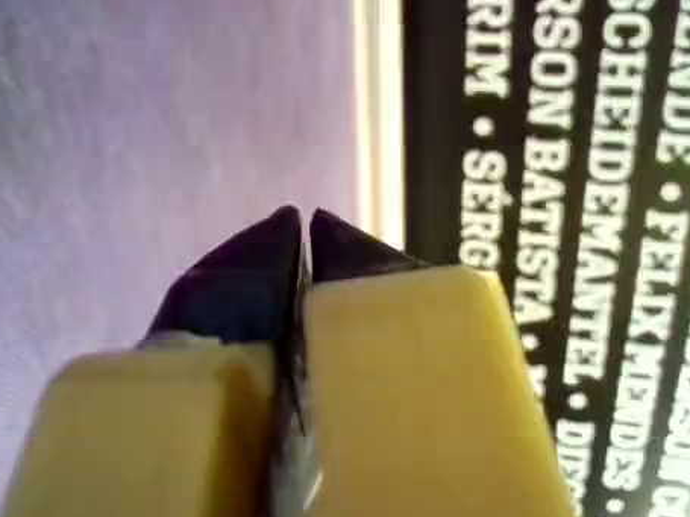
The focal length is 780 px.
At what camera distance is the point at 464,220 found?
615 mm

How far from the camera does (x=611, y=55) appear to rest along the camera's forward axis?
52.3 centimetres

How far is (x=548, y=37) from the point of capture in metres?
0.53

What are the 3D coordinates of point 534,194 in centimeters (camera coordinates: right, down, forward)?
(13.4, -4.5, 58.5)

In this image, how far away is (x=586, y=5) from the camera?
20.32 inches

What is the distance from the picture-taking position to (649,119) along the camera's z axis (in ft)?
1.74

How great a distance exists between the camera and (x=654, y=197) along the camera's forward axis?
552mm

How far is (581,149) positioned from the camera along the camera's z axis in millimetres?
557

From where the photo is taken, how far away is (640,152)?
54.2 cm

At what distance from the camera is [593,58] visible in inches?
20.83

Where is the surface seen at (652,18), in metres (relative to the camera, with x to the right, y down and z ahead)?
(0.187, -0.146, 0.504)
